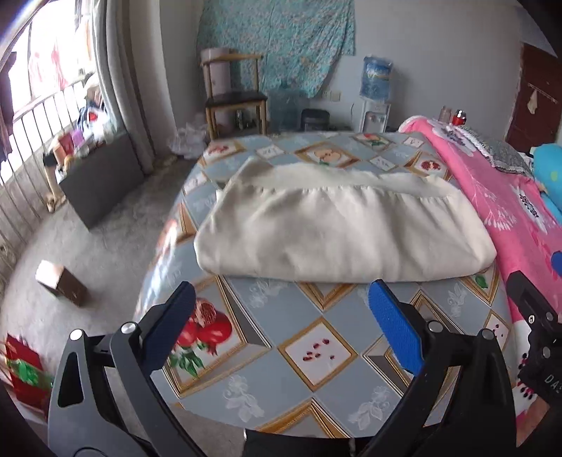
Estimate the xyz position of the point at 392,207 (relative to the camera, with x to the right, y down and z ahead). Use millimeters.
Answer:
(177, -26, 316)

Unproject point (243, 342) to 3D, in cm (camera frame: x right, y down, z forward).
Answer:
(-4.6, 13.8, 22.1)

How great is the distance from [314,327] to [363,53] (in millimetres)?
2077

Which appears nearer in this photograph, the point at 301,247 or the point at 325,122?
the point at 301,247

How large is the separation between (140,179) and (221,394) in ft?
4.92

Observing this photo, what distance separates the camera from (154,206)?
3.641 feet

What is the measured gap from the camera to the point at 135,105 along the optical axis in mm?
1098

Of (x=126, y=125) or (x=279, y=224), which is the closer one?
(x=279, y=224)

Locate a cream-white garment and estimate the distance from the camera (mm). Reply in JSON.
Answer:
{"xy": [337, 229], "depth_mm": 303}

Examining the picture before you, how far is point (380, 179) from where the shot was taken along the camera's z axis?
384 mm

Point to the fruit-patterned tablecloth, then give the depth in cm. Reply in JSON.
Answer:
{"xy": [316, 351], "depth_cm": 21.3}

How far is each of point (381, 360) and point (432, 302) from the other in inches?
4.69

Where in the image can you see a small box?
(61, 283)

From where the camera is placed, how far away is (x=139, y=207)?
3.638 ft

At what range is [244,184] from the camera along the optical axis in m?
0.38

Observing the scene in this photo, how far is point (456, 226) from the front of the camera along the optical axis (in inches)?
12.00

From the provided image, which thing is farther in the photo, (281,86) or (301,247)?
(281,86)

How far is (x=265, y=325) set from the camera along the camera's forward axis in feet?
0.78

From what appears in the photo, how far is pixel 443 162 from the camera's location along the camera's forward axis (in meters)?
0.48

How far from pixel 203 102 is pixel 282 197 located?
1.77 m
